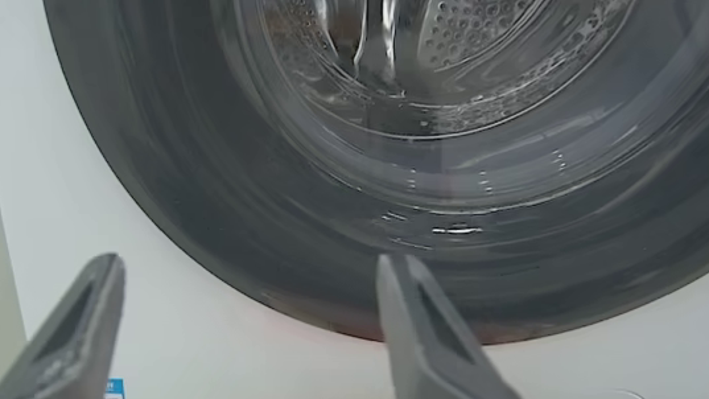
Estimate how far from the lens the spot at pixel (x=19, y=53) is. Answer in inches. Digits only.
13.6
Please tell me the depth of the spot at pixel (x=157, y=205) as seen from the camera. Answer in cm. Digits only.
39.0
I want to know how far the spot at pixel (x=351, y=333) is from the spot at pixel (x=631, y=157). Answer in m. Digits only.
0.219
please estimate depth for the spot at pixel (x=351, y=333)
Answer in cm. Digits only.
46.0
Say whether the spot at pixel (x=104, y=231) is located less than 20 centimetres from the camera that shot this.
No
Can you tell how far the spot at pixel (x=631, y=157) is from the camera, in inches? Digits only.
18.2
